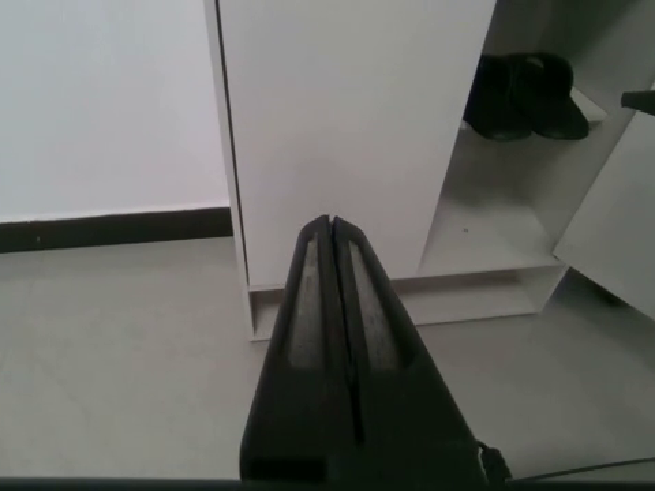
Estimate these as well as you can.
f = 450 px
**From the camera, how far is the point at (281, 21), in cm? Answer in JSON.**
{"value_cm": 42.7}

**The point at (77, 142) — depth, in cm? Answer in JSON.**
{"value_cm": 76.7}

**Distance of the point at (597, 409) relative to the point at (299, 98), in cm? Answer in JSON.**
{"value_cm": 72.0}

